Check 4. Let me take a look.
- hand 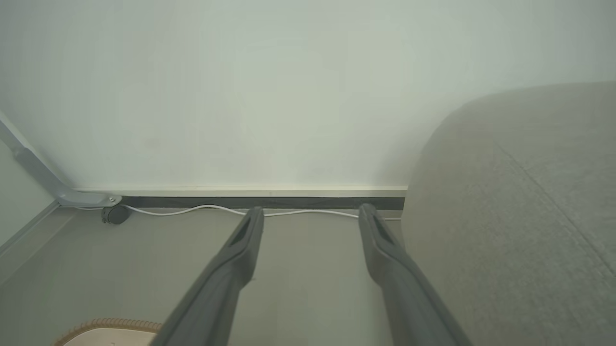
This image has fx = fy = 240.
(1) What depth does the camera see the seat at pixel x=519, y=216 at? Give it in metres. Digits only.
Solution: 0.163
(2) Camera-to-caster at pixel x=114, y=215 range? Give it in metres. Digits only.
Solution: 0.671
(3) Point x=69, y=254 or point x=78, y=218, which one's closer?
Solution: point x=69, y=254
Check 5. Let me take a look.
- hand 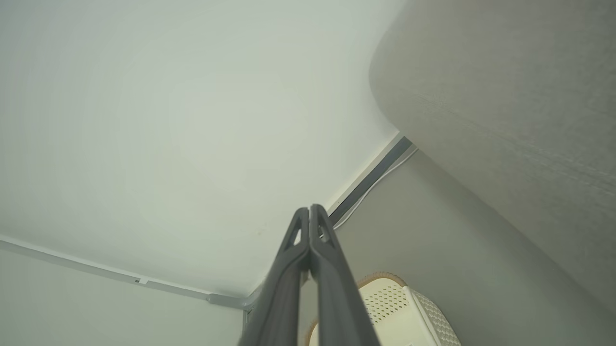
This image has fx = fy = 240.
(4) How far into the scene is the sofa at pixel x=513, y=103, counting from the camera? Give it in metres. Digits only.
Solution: 0.180
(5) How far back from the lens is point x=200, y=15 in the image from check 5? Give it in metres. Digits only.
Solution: 0.481
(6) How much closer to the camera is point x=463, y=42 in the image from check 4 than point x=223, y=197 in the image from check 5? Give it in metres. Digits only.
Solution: 0.391
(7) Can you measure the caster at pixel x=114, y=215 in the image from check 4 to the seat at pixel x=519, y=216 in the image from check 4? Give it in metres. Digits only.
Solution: 0.866
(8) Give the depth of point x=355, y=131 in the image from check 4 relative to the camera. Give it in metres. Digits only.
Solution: 0.492
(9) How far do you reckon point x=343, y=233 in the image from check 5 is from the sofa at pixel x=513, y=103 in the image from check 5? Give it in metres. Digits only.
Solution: 0.683
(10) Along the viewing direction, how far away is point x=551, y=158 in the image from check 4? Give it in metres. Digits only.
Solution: 0.169
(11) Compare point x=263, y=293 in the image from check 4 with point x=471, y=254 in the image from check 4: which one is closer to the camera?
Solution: point x=471, y=254 in the image from check 4
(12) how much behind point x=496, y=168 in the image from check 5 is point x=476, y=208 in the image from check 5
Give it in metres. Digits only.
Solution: 0.299
